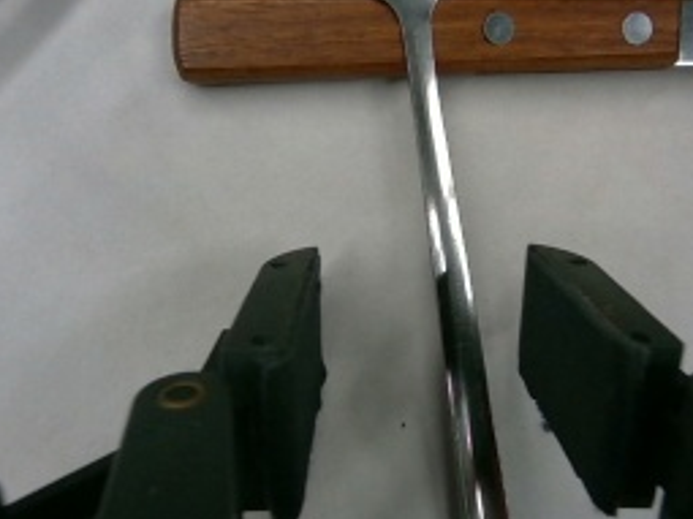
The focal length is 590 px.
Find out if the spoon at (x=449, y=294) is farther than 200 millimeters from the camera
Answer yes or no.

No.

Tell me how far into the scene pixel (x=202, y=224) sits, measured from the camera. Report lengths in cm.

Pixel (x=202, y=224) sits about 11.9 centimeters away.

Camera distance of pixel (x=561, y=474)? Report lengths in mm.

It's about 117 millimeters away.

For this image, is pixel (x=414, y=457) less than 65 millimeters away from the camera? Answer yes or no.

No.

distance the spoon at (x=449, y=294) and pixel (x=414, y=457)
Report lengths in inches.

I'd say 1.3 inches.

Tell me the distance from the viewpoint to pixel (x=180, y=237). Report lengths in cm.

Depth: 11.9 centimeters.

